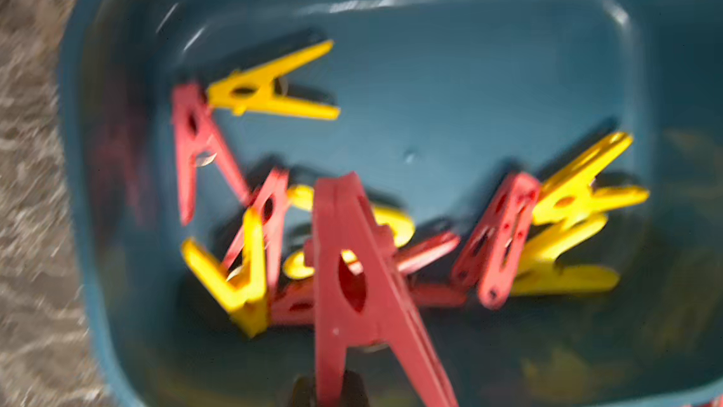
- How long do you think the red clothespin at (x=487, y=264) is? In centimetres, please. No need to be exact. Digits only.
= 5
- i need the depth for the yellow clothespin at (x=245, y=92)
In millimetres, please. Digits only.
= 183
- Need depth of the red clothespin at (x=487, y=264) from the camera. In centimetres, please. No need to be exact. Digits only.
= 18
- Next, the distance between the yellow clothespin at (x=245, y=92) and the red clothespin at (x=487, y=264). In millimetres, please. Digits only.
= 124
